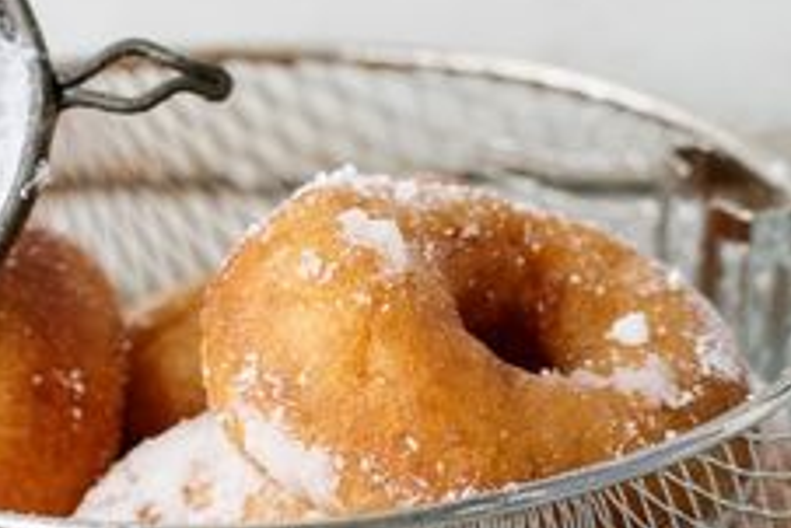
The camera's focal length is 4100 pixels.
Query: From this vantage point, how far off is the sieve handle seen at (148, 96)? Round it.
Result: Its depth is about 62 cm.
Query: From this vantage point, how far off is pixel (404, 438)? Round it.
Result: Its depth is about 59 cm.
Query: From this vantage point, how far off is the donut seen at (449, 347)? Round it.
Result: Its depth is about 60 cm.
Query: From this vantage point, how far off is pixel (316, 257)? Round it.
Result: Its depth is about 61 cm.
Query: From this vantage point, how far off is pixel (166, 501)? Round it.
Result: Its depth is about 62 cm.
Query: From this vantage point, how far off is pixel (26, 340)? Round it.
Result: Its depth is about 65 cm.
